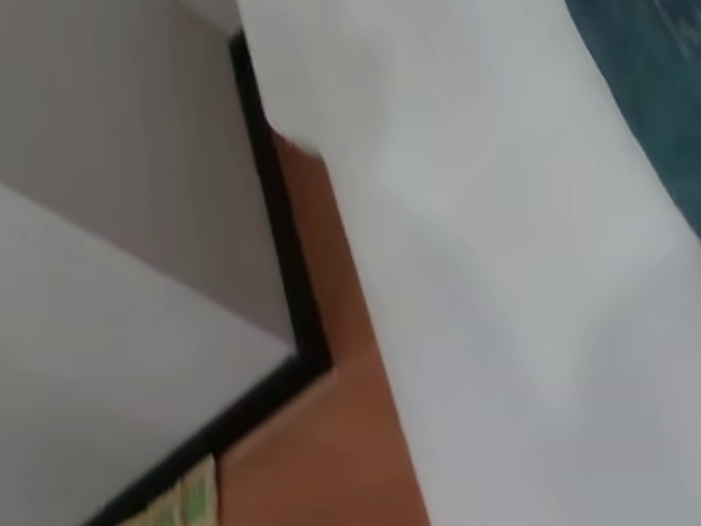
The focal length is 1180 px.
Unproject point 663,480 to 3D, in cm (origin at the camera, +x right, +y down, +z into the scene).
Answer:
(8.7, 6.0, 32.6)

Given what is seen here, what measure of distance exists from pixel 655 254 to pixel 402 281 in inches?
4.22

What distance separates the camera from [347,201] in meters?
0.48

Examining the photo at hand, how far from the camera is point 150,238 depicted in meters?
1.50

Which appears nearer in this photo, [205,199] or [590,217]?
[590,217]

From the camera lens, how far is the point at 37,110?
1.48m

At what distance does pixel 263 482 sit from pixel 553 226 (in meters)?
1.27

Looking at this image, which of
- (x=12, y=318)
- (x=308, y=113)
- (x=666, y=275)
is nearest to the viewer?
(x=666, y=275)

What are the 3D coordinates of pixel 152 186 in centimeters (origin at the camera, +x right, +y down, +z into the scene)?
(-26.1, -10.2, 158.1)

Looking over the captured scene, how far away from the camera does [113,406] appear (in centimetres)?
161.4

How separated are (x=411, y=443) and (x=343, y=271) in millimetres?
1304

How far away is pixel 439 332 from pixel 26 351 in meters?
1.18

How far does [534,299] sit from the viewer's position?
389mm

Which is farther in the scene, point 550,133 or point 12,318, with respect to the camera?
point 12,318

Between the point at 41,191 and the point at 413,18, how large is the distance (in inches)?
37.02

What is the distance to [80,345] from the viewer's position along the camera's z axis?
1.52 meters

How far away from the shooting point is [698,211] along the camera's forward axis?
0.36m

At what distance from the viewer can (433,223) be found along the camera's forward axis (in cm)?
44.2

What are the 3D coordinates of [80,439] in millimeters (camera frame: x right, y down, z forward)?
(-363, 238, 1648)

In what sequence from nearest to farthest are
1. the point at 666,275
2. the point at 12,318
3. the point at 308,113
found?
the point at 666,275 < the point at 308,113 < the point at 12,318

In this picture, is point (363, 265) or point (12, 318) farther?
point (12, 318)

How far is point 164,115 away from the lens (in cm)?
173.6

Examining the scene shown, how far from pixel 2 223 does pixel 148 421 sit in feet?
1.33
